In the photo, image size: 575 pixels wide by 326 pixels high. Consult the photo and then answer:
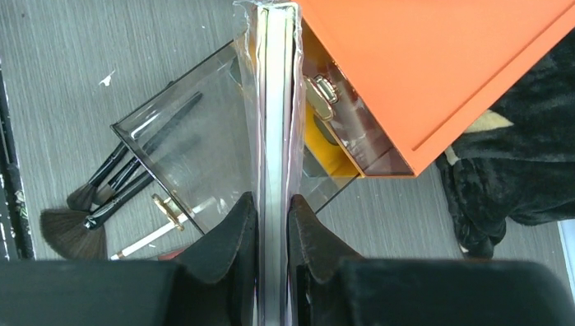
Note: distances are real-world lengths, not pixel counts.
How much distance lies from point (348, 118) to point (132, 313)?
247 mm

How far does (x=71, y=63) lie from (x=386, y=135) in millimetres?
343

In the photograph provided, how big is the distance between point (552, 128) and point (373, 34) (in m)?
0.239

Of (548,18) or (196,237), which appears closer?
(548,18)

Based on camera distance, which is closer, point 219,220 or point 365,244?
point 219,220

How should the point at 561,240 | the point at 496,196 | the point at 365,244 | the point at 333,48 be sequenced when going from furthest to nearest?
1. the point at 561,240
2. the point at 365,244
3. the point at 496,196
4. the point at 333,48

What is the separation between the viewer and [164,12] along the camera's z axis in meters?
0.407

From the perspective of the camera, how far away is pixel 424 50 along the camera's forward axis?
247 mm

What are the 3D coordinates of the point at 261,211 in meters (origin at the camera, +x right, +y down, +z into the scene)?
(-0.009, 0.016, 0.118)

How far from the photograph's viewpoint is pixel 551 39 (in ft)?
0.911

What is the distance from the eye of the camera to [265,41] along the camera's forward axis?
0.356 ft

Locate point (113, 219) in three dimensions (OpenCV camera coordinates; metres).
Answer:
(-0.189, 0.061, 0.383)

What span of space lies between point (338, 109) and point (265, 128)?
0.160 meters

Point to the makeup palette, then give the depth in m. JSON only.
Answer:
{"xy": [276, 119], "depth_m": 0.114}

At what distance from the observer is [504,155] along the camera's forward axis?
384 mm

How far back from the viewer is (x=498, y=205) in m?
0.424

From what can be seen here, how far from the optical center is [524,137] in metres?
0.367

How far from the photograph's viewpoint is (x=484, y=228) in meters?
0.464
